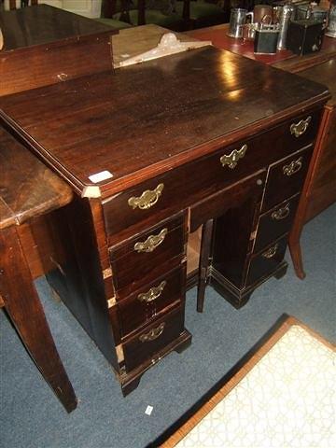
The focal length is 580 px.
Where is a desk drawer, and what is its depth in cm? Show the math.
Pixel: (202, 176)
Opposite edges: (106, 221), (317, 124)
Size in the image = sqrt((317 - 106)**2 + (221 - 124)**2) = 232 px
Physical size ~ 66.0 cm
Distance from the camera = focal length * physical size / size in the image = 580 * 66.0 / 232 = 165.0 cm
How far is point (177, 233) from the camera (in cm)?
171.9
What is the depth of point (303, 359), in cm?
164.0
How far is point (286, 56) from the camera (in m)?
2.249
